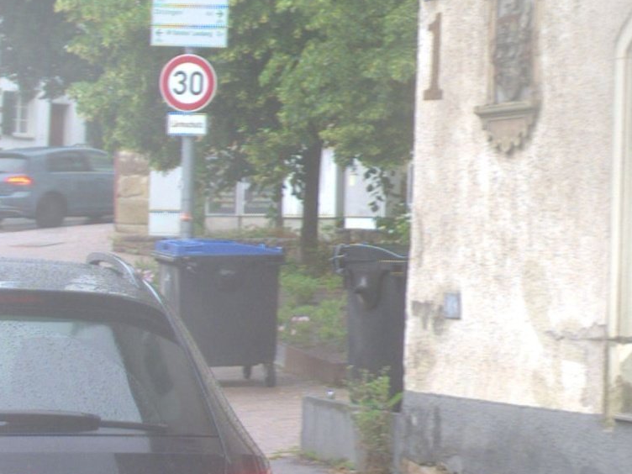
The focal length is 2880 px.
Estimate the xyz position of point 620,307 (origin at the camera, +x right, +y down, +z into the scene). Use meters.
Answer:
(1.54, 0.35, 14.52)

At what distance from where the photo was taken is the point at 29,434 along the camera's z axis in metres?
6.71

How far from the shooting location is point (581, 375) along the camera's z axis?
49.1ft

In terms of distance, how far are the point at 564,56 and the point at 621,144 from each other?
83cm

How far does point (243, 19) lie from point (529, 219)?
14686 millimetres

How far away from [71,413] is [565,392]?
8.63 m

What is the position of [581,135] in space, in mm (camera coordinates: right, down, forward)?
(1386, -528, 14999)

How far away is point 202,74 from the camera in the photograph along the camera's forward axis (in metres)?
30.1

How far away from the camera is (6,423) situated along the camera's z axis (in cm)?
668

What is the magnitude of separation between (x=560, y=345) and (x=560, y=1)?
71.8 inches

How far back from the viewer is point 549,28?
1551 cm

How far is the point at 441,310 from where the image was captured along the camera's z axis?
1689 cm

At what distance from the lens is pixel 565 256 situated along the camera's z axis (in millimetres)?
15152

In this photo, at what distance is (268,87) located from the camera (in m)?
34.6

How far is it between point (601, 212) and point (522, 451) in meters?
1.57

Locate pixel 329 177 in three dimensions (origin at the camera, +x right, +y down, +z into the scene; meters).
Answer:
(0.18, -0.76, 36.85)

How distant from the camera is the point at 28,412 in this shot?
6.72 meters
